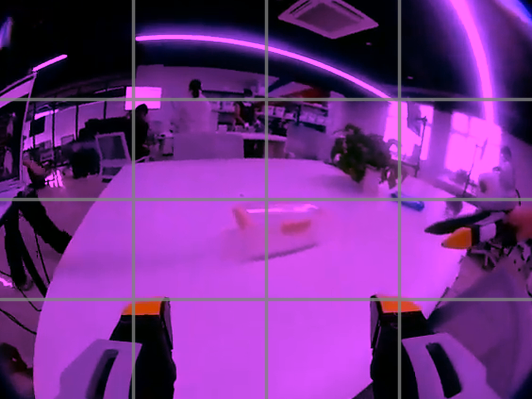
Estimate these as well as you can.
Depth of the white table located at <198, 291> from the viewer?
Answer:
27.0 cm
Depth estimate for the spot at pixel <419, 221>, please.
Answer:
59.5 cm
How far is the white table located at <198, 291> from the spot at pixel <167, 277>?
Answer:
6.3 cm
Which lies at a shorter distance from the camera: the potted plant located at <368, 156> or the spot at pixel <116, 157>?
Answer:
The potted plant located at <368, 156>
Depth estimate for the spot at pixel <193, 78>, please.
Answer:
401.6 cm
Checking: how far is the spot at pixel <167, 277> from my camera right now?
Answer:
28.5 cm
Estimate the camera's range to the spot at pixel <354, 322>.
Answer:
23.2 cm
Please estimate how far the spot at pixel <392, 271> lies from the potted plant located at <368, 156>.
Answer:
55.0 cm
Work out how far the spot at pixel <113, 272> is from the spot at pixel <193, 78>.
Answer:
510.2 cm
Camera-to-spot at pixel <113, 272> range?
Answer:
25.8 cm
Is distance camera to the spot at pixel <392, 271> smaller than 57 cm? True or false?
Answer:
True
